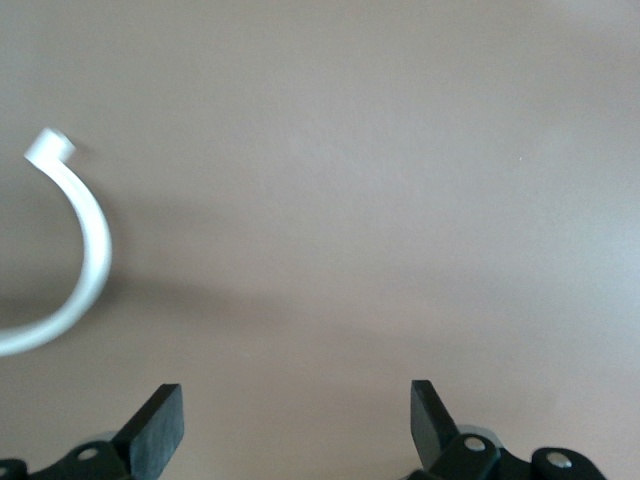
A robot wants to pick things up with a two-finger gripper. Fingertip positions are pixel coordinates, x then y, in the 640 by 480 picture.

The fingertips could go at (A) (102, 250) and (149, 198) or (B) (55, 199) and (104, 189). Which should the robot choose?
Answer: B

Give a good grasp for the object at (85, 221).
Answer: [[65, 208], [105, 196]]

